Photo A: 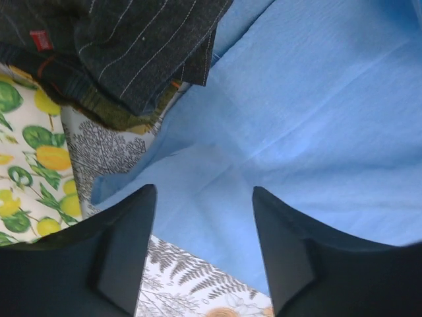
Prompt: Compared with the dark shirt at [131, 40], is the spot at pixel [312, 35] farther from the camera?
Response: yes

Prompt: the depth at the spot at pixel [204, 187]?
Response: 8.6 inches

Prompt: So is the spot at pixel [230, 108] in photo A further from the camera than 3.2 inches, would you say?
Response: yes

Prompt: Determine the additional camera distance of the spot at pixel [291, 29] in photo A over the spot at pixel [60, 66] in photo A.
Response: 1.3 inches

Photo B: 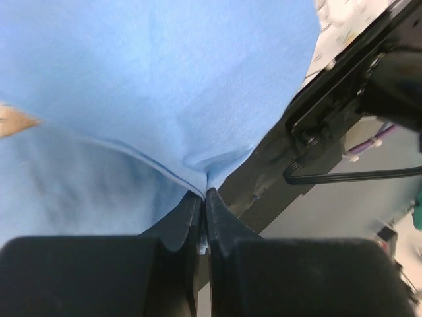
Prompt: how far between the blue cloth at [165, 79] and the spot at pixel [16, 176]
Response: 3.6 inches

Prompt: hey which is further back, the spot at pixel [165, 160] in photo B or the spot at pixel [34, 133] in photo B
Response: the spot at pixel [165, 160] in photo B

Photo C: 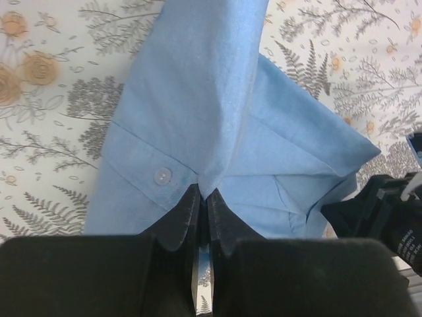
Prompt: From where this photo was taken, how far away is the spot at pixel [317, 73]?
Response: 12.0 inches

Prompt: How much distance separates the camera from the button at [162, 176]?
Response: 9.1 inches

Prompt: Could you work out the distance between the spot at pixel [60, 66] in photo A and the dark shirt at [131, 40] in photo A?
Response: 2.5 inches

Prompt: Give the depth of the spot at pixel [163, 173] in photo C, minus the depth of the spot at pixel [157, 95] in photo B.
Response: 3.4 inches

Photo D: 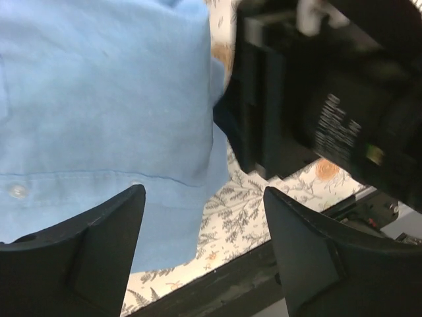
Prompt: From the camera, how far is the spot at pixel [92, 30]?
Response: 6.7 inches

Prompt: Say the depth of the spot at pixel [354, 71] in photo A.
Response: 7.3 inches

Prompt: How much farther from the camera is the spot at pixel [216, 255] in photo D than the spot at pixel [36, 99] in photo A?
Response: 6.9 inches

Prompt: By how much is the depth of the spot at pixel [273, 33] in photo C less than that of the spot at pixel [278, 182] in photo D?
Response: 1.9 inches

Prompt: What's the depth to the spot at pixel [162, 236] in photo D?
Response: 10.0 inches

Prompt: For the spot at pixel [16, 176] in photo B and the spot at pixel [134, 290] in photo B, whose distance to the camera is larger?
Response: the spot at pixel [16, 176] in photo B

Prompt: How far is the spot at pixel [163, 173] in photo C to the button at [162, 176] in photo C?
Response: 0.1 inches

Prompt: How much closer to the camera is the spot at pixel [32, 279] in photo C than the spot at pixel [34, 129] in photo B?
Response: 3.7 inches

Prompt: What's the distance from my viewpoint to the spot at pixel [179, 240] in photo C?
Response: 2.9 inches

